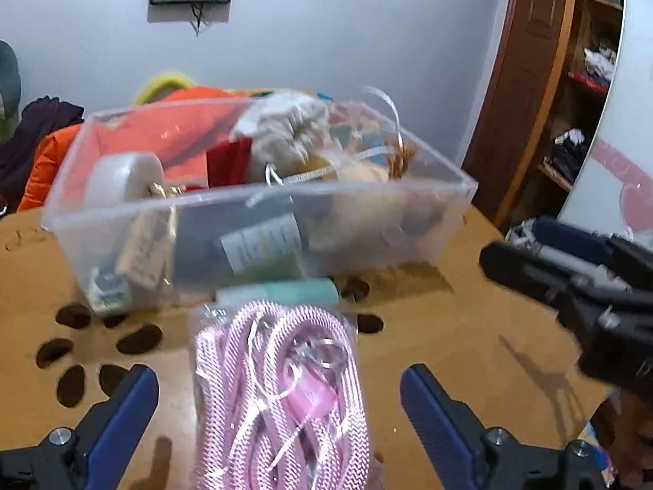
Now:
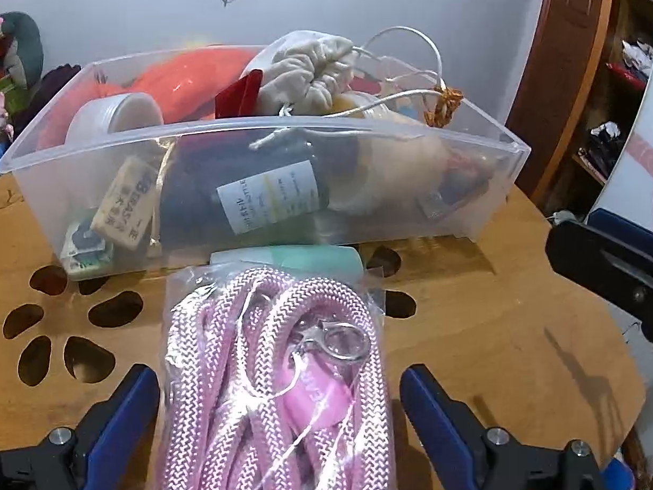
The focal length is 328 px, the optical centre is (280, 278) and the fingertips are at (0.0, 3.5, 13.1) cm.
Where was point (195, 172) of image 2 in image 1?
[201, 225]
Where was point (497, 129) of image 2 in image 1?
[449, 169]
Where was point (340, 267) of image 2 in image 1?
[320, 296]
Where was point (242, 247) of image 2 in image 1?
[239, 284]
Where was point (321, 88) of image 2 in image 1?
[299, 148]
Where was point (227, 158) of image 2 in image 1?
[226, 212]
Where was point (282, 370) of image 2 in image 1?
[283, 377]
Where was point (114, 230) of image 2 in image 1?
[137, 274]
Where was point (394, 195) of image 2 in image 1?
[362, 235]
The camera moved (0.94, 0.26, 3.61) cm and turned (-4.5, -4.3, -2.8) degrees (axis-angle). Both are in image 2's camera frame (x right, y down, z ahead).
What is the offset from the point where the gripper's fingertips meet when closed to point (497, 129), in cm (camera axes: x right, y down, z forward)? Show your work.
Match in image 1: (449, 169)
Lens distortion: too large to triangulate
Estimated depth ≈ 15.0 cm
Right of the camera ≈ 13.1 cm
Down from the camera ≈ -9.0 cm
From the fingertips = (right, down, depth) − fingertips = (13.1, -9.0, 15.0) − (0.0, 3.5, 13.1) = (13.1, -12.5, 1.9) cm
Between the fingers? no
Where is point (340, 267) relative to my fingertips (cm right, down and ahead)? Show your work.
Match in image 1: (320, 296)
Lens distortion: small
Without the rotation = (320, 296) rotated by (4.5, 4.3, 2.8) degrees = (345, 273)
Shift in y = 273 − 267 = 6 px, too small to triangulate
Estimated depth ≈ 14.9 cm
Right of the camera = (x − centre x) × depth / focal length = (340 − 280) × 14.9 / 328 = 2.7 cm
Down from the camera = (y − centre y) × depth / focal length = (267 − 278) × 14.9 / 328 = -0.5 cm
From the fingertips = (right, down, depth) − fingertips = (2.7, -0.5, 14.9) − (0.0, 3.5, 13.1) = (2.7, -4.0, 1.8) cm
Between the fingers? no
